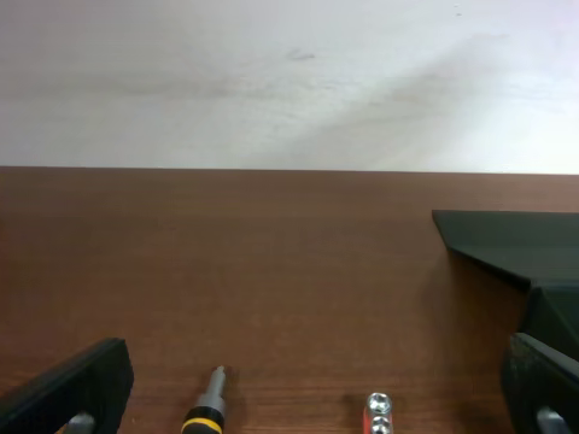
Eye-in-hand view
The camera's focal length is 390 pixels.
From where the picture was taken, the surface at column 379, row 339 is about 33 centimetres away.
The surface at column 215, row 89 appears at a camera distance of 59 centimetres.
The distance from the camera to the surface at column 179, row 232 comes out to 49 centimetres.
